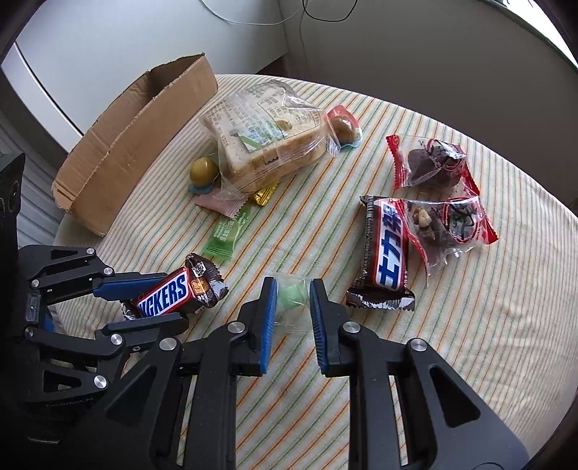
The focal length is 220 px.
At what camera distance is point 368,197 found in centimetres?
13.9

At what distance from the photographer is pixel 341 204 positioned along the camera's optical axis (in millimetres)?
156

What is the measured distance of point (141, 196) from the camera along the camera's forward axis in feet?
0.640

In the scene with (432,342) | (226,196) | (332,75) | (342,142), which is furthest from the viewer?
(332,75)

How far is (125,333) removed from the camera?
84mm

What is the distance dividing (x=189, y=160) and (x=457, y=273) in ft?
0.836

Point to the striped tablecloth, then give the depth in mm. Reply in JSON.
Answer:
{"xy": [470, 325], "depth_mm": 102}

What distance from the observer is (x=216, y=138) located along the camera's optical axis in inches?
5.98

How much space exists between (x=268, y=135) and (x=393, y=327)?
0.148 metres

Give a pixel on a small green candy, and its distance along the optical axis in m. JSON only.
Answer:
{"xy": [292, 295], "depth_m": 0.120}

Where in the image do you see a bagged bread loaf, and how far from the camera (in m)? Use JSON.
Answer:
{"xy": [267, 137], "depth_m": 0.139}

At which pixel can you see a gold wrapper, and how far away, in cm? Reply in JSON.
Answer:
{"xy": [266, 193], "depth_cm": 16.8}

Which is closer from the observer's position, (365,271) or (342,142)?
(365,271)

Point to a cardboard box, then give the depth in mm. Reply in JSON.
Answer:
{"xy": [134, 145], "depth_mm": 175}

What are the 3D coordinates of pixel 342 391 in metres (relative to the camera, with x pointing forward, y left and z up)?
(0.104, -0.031, -0.097)

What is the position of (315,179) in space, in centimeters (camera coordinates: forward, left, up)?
(16.8, -1.9, 3.9)

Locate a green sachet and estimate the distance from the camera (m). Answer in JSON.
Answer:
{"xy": [226, 235], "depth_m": 0.155}

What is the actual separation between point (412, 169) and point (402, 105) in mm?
531

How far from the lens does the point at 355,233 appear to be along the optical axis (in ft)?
0.478

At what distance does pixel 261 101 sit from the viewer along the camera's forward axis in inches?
6.04

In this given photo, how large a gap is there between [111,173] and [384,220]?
9.54 inches

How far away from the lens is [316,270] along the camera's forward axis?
0.458 ft

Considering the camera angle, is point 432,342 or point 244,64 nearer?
point 432,342
